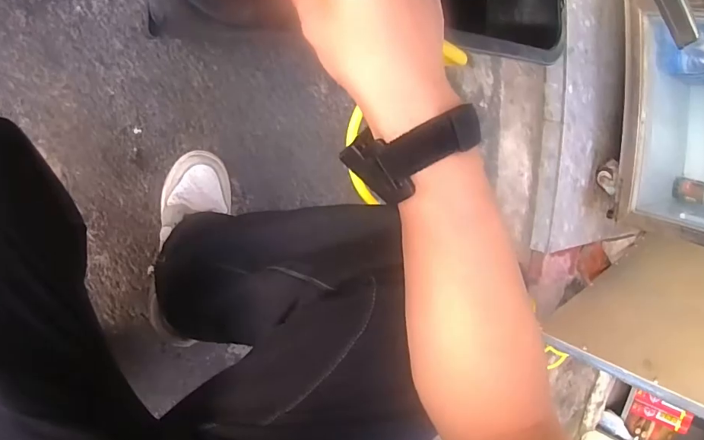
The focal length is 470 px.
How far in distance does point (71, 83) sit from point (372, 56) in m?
0.490

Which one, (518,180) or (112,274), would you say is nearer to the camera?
(112,274)

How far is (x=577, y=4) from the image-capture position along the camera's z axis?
1049mm

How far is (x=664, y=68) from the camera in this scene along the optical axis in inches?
45.04

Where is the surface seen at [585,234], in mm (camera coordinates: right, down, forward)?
(718, 49, 1305)

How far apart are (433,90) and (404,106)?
1.8 centimetres

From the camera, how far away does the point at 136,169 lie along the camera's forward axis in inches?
23.56

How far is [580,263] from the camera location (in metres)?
1.366

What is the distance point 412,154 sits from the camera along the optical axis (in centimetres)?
23.9

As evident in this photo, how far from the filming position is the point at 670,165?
4.319 feet

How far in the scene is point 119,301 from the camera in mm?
619

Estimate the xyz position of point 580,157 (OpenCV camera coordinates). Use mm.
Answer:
(635, -165, 1174)

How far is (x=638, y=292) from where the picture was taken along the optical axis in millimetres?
1339

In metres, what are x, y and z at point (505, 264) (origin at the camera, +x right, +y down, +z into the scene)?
(0.087, 0.025, 0.254)

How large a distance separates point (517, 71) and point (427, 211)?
96.2 centimetres

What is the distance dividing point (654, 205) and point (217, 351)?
1.388 meters

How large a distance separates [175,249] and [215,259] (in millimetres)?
70

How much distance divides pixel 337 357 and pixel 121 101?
46.0cm

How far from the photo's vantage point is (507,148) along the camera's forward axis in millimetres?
1077
